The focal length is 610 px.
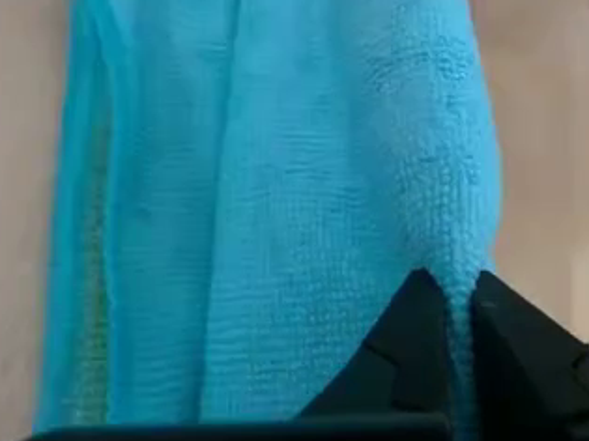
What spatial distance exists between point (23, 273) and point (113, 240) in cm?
1.8

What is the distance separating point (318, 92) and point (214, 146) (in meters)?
0.032

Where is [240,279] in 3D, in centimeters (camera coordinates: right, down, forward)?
(-1.0, 1.2, 12.6)

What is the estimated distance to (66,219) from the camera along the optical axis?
0.141 m

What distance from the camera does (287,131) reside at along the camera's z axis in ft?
0.452

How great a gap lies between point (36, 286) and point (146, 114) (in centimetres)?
4.7

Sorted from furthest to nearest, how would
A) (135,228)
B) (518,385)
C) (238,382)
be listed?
1. (135,228)
2. (238,382)
3. (518,385)

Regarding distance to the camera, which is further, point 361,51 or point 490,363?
point 361,51

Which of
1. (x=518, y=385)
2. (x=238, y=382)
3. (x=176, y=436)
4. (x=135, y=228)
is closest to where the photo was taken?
(x=176, y=436)

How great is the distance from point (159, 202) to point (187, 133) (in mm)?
20

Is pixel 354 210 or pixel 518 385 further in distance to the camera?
pixel 354 210

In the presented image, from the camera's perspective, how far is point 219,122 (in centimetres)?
15.8

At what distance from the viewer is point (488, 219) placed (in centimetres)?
10.3

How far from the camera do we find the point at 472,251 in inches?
3.85

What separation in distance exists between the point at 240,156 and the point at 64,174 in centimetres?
3.9

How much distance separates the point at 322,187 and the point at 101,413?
61 millimetres

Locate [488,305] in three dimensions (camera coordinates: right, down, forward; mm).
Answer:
(28, 12, 85)

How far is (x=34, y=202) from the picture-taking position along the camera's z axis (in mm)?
141

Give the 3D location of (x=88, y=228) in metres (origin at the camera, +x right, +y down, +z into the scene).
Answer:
(-0.044, 0.002, 0.140)

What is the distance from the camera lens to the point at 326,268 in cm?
11.7

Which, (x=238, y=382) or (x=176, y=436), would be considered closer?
(x=176, y=436)

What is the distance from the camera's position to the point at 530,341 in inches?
2.86

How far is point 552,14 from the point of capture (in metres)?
0.262
